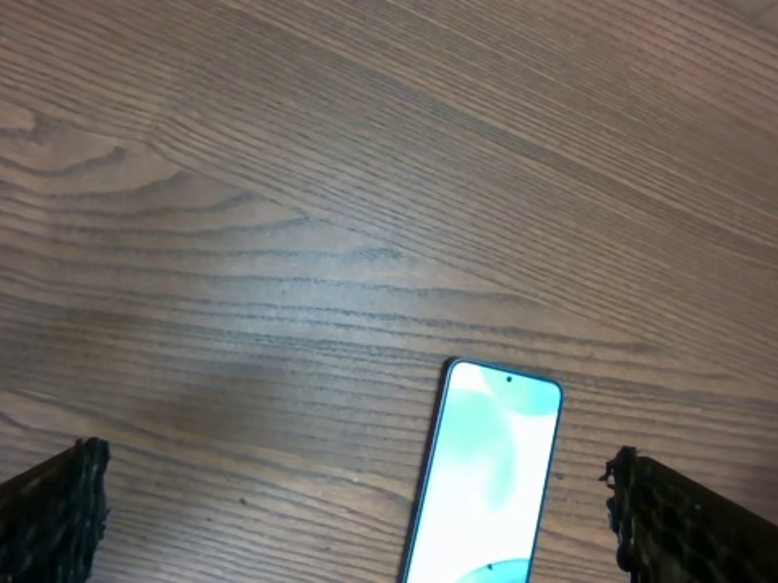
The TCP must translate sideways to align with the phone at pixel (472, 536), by 6 centimeters to the right.
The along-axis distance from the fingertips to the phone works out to 13 centimeters.
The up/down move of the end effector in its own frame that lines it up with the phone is 17 centimeters down.
